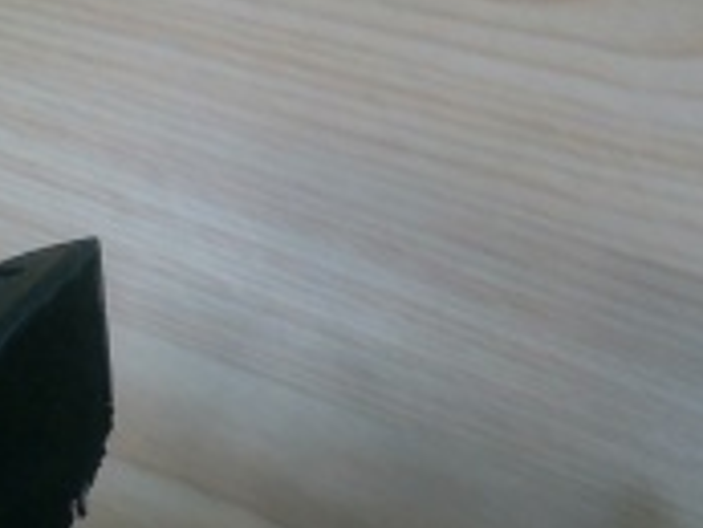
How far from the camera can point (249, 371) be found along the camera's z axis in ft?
0.446

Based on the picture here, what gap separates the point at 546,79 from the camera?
15.9 cm

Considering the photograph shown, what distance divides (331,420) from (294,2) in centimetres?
8.5

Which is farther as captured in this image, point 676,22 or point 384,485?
point 676,22

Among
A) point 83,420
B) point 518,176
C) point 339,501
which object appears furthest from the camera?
point 518,176

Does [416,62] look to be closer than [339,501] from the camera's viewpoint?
No

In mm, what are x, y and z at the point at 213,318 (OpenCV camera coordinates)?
(-22, 9, 140)

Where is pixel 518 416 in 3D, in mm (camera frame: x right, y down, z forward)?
(25, 22, 129)

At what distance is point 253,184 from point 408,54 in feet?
0.128

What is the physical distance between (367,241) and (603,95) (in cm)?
5.1

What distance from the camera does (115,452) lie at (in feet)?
0.429

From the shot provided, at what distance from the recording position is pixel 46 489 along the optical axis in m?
0.082

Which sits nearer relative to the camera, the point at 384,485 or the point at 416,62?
the point at 384,485

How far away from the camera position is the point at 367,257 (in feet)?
0.472

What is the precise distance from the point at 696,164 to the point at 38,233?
11.2 cm

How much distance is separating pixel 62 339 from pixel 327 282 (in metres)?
0.062

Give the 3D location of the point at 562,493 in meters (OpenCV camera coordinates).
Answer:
(0.030, 0.032, 0.124)

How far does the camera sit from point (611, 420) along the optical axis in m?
0.128

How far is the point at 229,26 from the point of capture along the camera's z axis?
170mm

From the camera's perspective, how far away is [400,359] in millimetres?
135

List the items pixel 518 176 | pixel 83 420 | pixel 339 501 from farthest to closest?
pixel 518 176
pixel 339 501
pixel 83 420

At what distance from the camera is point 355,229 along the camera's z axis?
0.147 meters
